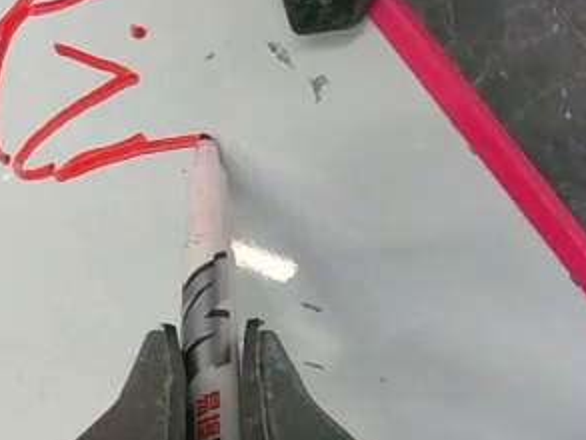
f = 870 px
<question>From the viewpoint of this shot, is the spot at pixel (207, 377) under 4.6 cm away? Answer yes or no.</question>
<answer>no</answer>
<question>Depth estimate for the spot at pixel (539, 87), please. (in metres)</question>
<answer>0.400 m</answer>
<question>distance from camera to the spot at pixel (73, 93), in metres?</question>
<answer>0.193 m</answer>
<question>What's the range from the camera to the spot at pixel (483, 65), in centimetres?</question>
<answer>39.8 cm</answer>
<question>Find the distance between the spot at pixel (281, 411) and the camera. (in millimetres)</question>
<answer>101 mm</answer>
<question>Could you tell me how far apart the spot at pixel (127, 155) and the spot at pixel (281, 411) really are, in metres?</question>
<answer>0.105 m</answer>
